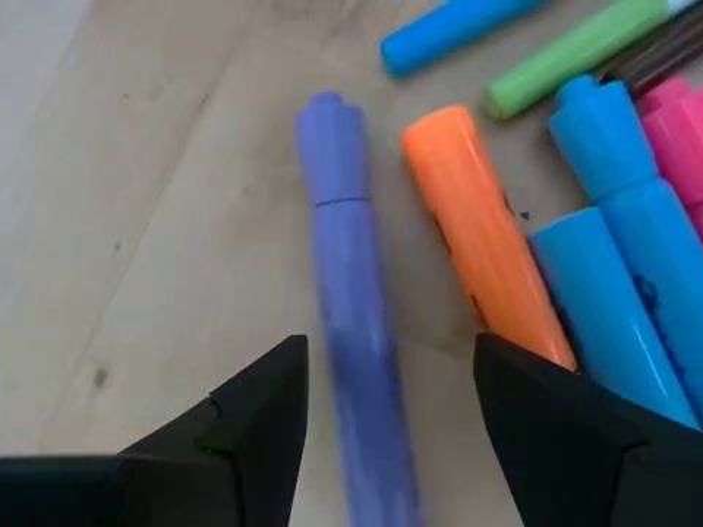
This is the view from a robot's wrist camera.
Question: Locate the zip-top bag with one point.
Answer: I can't tell, because I don't see any zip-top bag.

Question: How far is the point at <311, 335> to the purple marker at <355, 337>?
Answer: 20 mm

